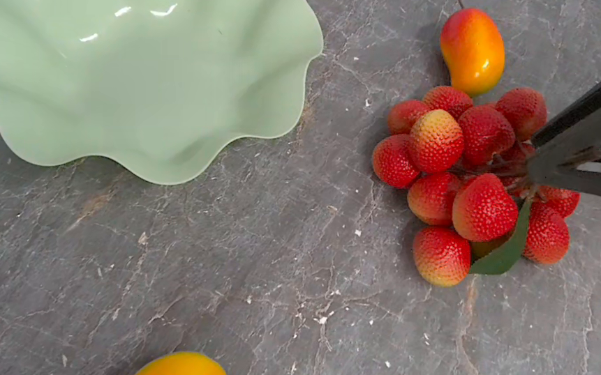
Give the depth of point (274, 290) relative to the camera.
307 millimeters
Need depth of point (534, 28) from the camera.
479 millimeters
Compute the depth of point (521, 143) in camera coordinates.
318 millimeters
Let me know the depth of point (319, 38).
342 millimeters
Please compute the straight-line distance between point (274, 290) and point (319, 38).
171 millimeters
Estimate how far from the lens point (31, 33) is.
326 millimeters
